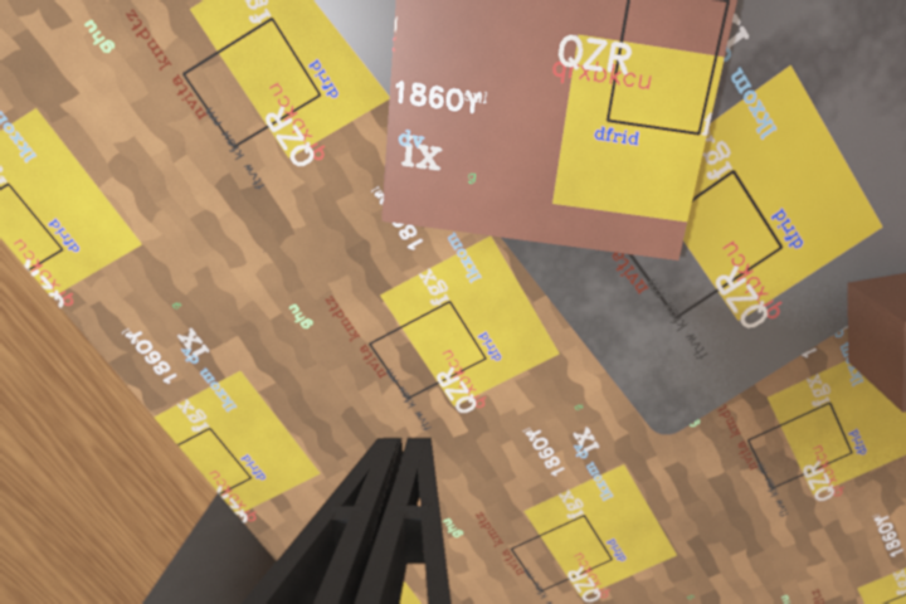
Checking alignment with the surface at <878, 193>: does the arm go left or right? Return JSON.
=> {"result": "right"}
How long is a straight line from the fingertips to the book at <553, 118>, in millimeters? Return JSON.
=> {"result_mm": 204}
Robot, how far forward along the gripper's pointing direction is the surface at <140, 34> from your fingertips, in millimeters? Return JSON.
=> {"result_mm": 209}
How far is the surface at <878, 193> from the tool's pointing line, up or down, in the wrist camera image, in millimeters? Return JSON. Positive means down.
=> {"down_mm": -8}
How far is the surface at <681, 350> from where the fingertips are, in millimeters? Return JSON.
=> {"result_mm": 246}
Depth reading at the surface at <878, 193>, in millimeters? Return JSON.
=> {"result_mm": 336}
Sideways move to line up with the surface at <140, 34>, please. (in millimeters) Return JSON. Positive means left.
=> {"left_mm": 146}
